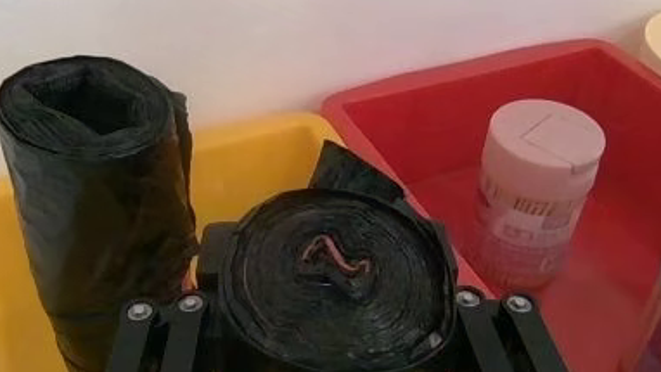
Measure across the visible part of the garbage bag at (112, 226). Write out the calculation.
Physical size ≈ 4.8 cm
Opposite edges: (27, 247), (190, 208)
Size in the image = √((190 − 27)² + (247 − 208)²) = 168 px
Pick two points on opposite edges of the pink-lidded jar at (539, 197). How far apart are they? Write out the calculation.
Physical size ≈ 4.7 cm
Opposite edges: (480, 182), (582, 208)
Size in the image = √((582 − 480)² + (208 − 182)²) = 105 px
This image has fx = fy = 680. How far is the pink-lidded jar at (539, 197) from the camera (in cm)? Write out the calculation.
Depth = focal length × physical size / size in the image = 680 × 4.7 / 105 = 30.4 cm
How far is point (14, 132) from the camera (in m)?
0.170
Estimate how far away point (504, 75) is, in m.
0.384
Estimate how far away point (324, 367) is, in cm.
12.7
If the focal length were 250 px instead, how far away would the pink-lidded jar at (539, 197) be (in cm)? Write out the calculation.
Depth = focal length × physical size / size in the image = 250 × 4.7 / 105 = 11.2 cm
